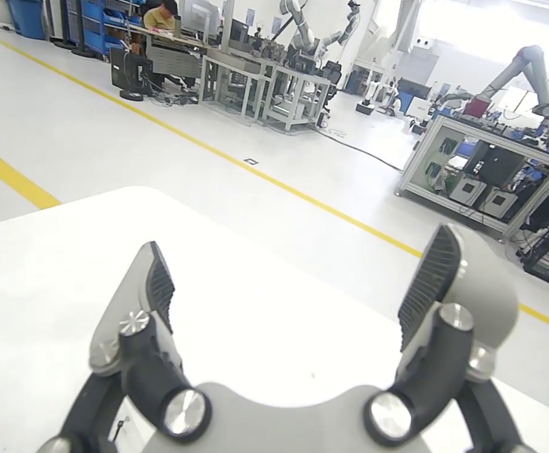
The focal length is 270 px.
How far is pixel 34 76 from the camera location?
3065 millimetres

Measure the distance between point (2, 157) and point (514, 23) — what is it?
25.140 ft

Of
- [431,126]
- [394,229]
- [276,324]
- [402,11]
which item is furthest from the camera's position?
[402,11]

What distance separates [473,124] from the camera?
256.2 cm

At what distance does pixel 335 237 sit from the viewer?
6.682 ft

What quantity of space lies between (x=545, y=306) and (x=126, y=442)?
2817 mm

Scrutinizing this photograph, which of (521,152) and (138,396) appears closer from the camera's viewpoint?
(138,396)

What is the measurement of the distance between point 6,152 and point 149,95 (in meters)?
2.035

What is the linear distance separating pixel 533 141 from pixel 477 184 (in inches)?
25.24

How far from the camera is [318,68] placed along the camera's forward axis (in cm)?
385.2

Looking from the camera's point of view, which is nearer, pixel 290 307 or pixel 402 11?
pixel 290 307

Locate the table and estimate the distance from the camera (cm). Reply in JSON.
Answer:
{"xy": [0, 287], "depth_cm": 36.5}

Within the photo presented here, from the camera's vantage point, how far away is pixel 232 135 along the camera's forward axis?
3296 millimetres

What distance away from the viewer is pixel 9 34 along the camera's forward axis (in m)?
4.054

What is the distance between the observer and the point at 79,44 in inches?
161.92

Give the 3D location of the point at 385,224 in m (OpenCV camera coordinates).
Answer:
(1.024, -0.014, 2.403)

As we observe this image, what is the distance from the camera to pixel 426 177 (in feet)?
9.404

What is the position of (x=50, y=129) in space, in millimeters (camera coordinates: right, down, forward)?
(-1763, -766, 2232)
